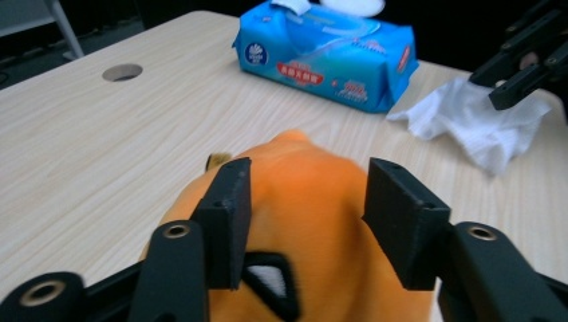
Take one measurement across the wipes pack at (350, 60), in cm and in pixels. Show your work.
Physical span ≈ 21.2 cm
Edges: (239, 33), (411, 75)
Span in the image = √((411 − 239)² + (75 − 33)²) = 177 px
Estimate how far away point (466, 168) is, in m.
0.272
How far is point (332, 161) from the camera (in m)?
0.148
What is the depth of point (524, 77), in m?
0.247
